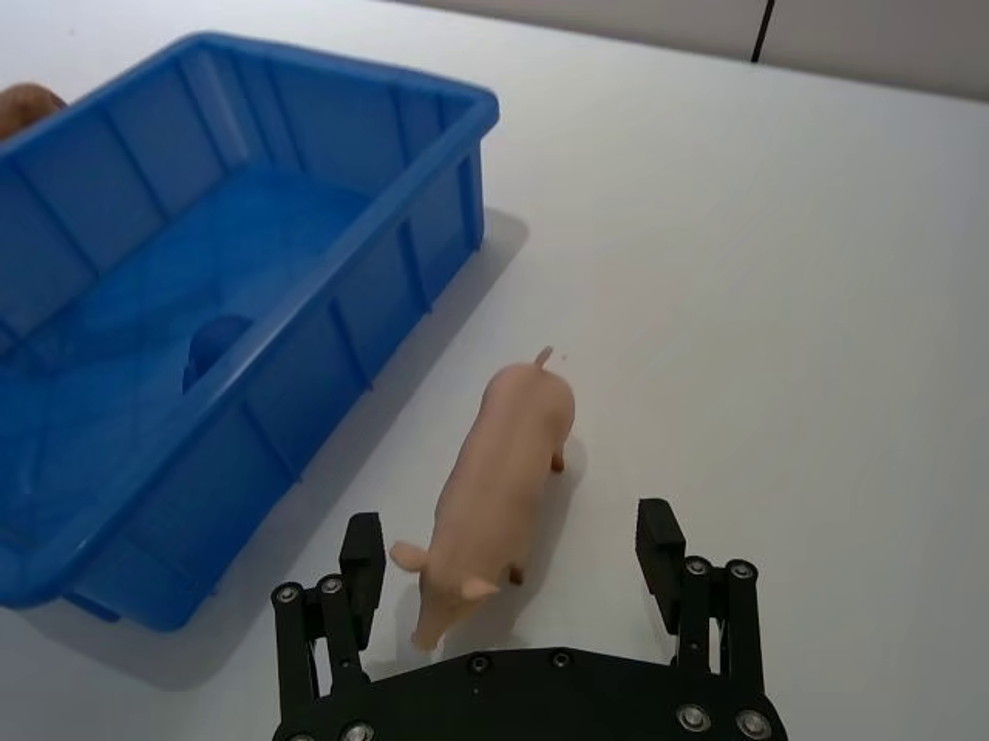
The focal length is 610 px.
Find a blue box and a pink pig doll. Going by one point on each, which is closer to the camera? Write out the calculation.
Blue box: at (465, 107), depth ≈ 25.8 cm
Pink pig doll: at (498, 463), depth ≈ 17.5 cm
Depths: 17.5 < 25.8
Closer: pink pig doll
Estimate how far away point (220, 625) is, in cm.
19.5
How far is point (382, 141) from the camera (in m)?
0.296
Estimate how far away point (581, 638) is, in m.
0.188
